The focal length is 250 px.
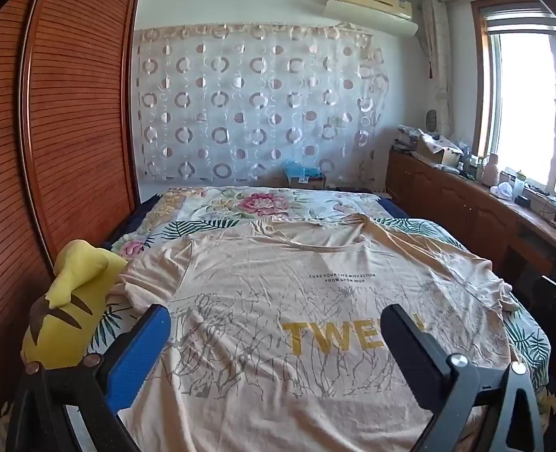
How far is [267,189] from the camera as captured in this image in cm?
153.2

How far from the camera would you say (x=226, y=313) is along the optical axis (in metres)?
0.294

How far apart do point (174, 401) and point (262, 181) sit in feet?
6.945

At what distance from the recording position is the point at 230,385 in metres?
0.205

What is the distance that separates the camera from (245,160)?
6.997 ft

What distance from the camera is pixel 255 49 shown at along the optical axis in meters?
1.724

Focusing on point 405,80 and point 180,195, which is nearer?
point 180,195

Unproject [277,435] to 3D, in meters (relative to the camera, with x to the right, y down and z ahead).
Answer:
(0.000, 0.178, 0.159)

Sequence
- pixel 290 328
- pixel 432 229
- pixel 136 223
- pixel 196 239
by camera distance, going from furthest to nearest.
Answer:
pixel 136 223
pixel 432 229
pixel 196 239
pixel 290 328

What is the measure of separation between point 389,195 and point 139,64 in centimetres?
263.5

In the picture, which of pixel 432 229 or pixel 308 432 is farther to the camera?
pixel 432 229

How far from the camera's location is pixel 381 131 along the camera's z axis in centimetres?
210.9

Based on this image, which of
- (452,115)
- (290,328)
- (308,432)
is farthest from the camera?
(452,115)

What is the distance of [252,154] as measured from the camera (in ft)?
6.953

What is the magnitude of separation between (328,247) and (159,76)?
2158 mm

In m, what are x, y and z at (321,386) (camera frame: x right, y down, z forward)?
(0.043, 0.156, 0.206)

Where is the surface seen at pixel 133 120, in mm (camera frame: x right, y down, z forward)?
(-1284, -969, 1847)

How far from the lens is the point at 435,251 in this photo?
0.443 m

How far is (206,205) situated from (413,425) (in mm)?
1268

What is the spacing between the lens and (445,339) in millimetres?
250

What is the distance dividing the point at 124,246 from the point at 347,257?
2.481ft

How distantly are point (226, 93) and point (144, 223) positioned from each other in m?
1.412

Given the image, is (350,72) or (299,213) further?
(350,72)
